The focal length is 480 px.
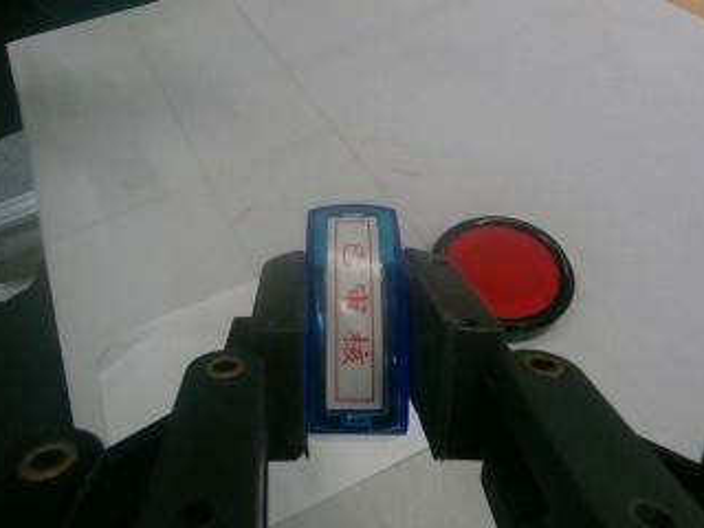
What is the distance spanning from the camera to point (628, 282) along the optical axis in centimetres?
25.4

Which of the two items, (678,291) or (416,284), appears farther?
(678,291)

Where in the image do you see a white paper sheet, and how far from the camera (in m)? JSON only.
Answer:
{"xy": [166, 375], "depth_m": 0.225}

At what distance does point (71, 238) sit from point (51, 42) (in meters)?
0.239

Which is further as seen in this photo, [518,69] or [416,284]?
[518,69]

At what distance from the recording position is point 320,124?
329 mm

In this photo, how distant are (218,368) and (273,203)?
227mm

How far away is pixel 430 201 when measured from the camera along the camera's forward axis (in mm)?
287

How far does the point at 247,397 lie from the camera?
63 mm

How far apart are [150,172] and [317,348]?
0.266 meters

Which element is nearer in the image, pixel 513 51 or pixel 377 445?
pixel 377 445

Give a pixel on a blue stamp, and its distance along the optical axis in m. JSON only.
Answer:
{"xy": [353, 320], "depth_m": 0.088}

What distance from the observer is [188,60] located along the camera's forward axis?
37.7 centimetres

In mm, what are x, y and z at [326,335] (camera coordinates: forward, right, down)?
(87, -5, 13)

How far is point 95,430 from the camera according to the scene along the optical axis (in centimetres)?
21.3

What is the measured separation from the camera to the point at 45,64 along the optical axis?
0.381 m

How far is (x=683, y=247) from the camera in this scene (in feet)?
0.872

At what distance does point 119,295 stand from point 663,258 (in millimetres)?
290

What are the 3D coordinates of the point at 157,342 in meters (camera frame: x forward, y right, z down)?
(0.235, -0.099, 0.040)
